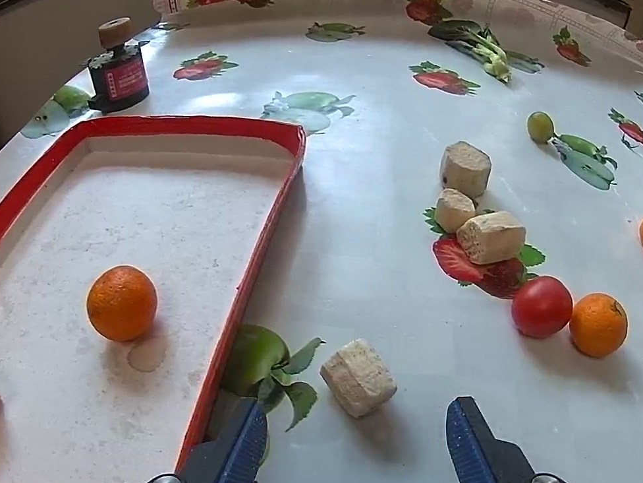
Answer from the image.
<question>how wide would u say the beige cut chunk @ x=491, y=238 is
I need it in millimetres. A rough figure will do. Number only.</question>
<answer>28</answer>
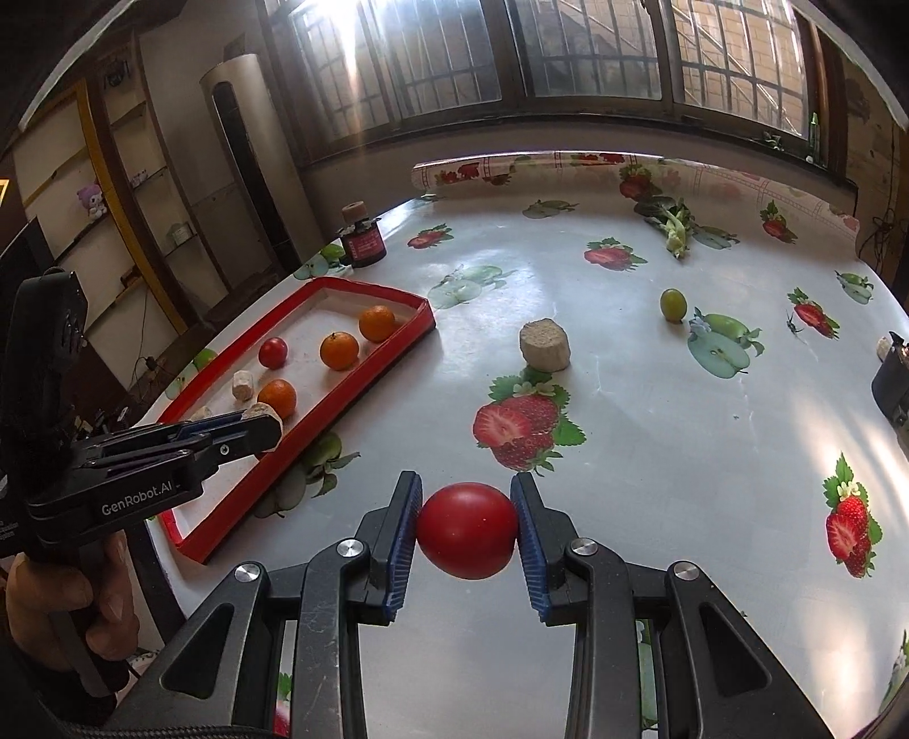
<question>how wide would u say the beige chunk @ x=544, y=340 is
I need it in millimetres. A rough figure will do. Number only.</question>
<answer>35</answer>
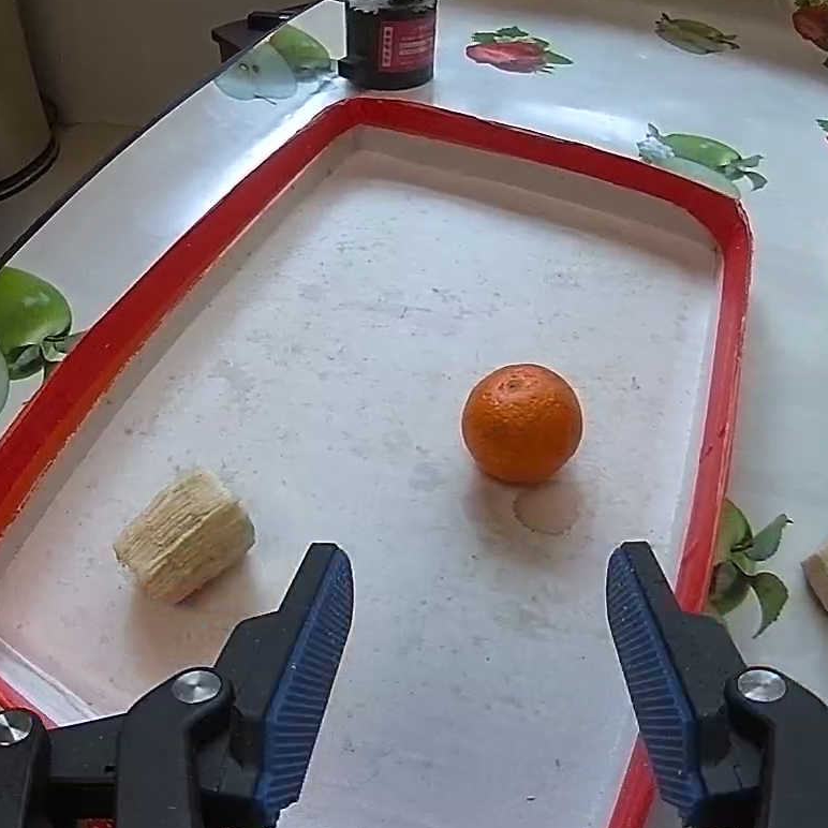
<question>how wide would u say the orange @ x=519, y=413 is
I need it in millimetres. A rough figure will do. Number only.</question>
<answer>36</answer>
